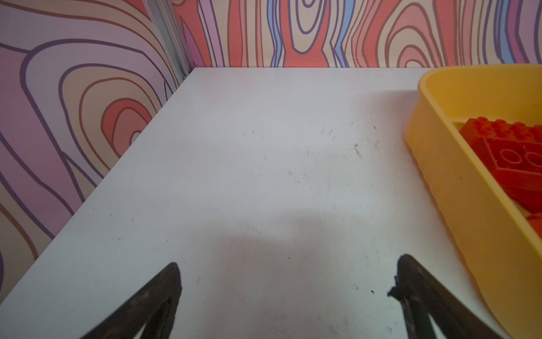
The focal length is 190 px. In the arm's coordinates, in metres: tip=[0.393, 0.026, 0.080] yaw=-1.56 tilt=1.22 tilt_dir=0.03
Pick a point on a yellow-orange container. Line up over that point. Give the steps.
Yellow-orange container: at (492, 91)
Where the gripper would land: (275, 304)
Offset right in the picture ≈ 0.252 m
Offset up in the picture ≈ 0.174 m
Picture right, in the arm's axes = (cos(yaw), sin(yaw)) = (cos(-1.56), sin(-1.56)) = (0.011, -1.000)
Picture up, in the arm's axes = (-sin(yaw), cos(yaw)) = (1.000, 0.011)
Move = offset right · picture right + offset up · picture up = 0.252 · (0.011, -1.000) + 0.174 · (1.000, 0.011) = (0.177, -0.250) m
Goal = tip + move = (0.393, 0.026) + (0.177, -0.250) = (0.570, -0.224) m
Distance to move = √(0.177² + (-0.250)²) = 0.306 m
Lined up before moving (within 0.02 m)? 0.306 ≥ 0.02, so no
